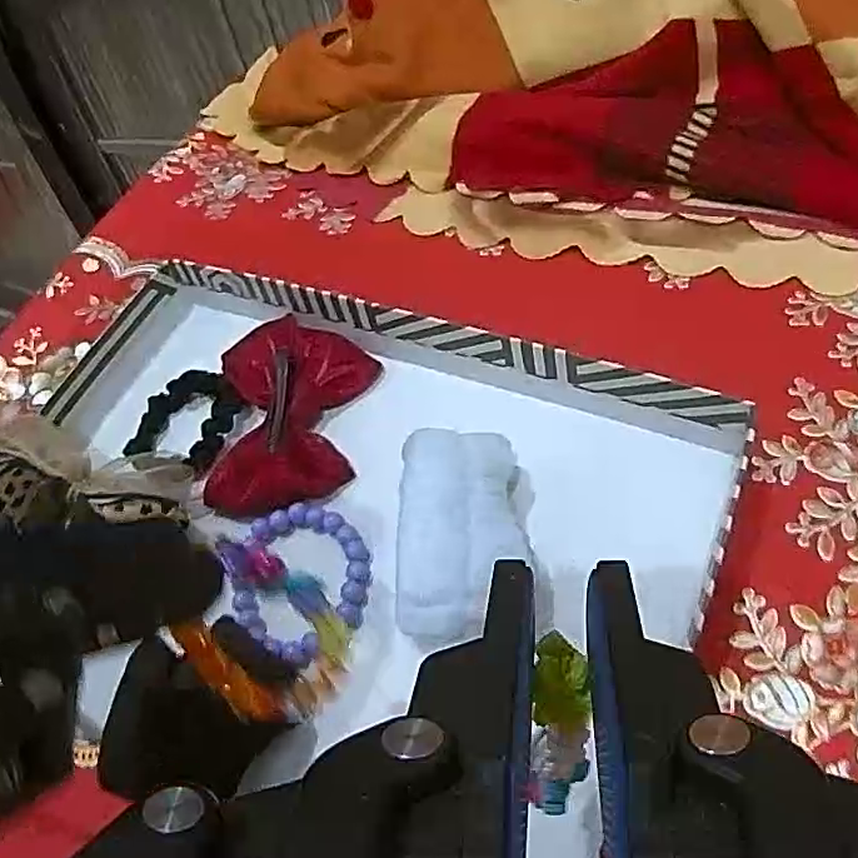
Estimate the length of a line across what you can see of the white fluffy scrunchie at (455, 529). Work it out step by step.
Real size: about 4.8 cm
Edge pixels: (397, 539), (528, 542)
Size in pixels = sqrt((528 - 397)^2 + (542 - 539)^2) = 131 px
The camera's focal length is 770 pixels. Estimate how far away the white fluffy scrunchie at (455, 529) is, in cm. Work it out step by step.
Depth = focal length * real size / size in pixels = 770 * 4.8 / 131 = 28.2 cm
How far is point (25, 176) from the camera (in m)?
1.122
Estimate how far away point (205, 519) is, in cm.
32.9
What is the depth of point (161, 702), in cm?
20.8
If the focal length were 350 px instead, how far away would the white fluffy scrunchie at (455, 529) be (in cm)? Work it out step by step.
Depth = focal length * real size / size in pixels = 350 * 4.8 / 131 = 12.8 cm
